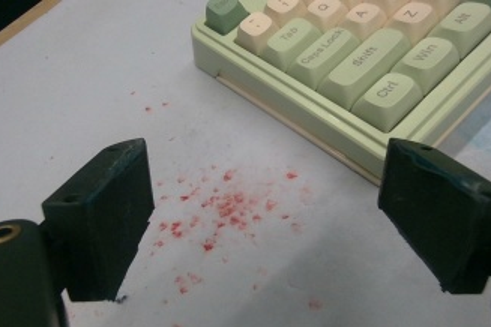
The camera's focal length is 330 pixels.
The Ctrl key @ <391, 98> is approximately 2 centimeters in width.
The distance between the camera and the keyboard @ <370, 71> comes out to 13 centimeters.
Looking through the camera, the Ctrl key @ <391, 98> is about 12 centimeters away.
